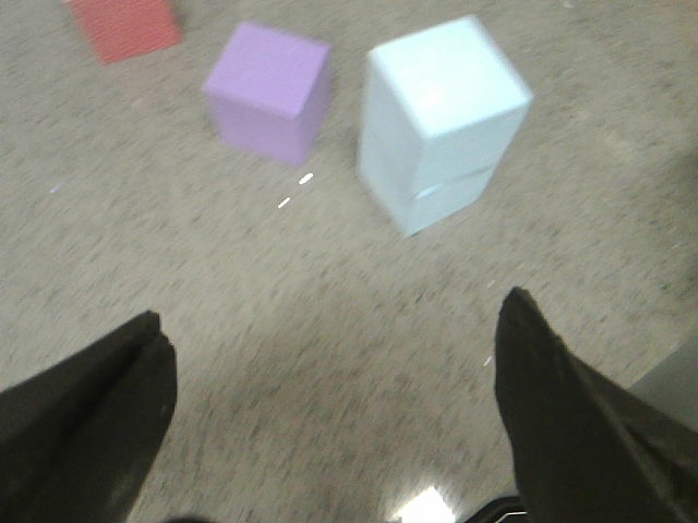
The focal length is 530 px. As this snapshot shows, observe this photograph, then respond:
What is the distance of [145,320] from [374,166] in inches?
9.83

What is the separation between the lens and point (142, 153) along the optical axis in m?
0.37

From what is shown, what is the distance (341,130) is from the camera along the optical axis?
0.39 metres

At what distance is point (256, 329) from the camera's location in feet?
1.05

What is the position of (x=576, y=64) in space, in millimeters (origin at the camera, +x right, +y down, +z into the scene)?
(179, -136, 426)

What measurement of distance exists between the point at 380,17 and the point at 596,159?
0.20 meters

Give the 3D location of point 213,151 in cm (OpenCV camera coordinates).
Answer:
(-9.5, -5.9, 37.2)

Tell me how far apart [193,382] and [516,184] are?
0.25 meters

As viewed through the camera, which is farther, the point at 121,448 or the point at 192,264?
the point at 192,264

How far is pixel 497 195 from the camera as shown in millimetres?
370

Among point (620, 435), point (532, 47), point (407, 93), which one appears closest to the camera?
point (620, 435)

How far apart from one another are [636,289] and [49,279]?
36.6 cm

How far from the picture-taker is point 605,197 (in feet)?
1.23

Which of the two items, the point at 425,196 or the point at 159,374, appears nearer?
the point at 159,374

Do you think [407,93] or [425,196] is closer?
[407,93]

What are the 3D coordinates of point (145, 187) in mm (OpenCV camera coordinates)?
(-136, -33, 358)

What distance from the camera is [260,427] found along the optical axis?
0.975 ft

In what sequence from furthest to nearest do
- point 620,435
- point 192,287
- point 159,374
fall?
point 192,287
point 159,374
point 620,435

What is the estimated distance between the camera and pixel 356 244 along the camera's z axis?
348 mm

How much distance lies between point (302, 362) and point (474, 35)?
8.00 inches

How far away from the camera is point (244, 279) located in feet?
1.09

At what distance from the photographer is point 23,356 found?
0.31m

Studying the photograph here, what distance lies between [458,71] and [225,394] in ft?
0.70
